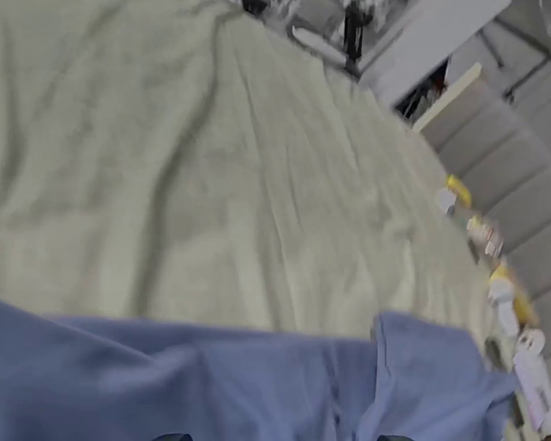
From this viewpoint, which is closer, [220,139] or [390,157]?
[220,139]

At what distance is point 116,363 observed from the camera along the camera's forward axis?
128 mm

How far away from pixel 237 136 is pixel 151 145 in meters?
0.11

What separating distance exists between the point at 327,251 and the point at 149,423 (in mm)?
225

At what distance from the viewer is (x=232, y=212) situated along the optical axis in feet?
0.86

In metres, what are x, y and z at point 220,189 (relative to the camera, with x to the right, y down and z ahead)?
(-0.044, -0.026, 0.270)

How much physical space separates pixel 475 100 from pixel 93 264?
1328 millimetres

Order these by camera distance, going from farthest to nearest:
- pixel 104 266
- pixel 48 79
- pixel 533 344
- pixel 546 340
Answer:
pixel 546 340, pixel 533 344, pixel 48 79, pixel 104 266

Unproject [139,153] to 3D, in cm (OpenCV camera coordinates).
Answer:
(-10.2, -5.4, 24.0)

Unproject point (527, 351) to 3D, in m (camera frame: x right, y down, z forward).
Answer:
(0.564, 0.260, 0.561)

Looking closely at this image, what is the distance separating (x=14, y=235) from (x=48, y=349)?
7.0 centimetres

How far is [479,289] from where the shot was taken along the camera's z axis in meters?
0.59

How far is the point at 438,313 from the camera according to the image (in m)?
0.39

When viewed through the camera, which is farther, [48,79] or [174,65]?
[174,65]

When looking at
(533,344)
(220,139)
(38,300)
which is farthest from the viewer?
(533,344)

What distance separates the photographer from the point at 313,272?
0.28m

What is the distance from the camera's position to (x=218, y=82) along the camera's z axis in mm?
407

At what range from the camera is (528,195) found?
82.7 centimetres

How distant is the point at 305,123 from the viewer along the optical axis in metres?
0.50

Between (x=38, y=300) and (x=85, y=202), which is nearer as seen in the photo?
(x=38, y=300)

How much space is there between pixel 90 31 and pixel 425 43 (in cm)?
320.6

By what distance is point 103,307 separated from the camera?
0.496 ft

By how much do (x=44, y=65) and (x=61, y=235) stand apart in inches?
7.56
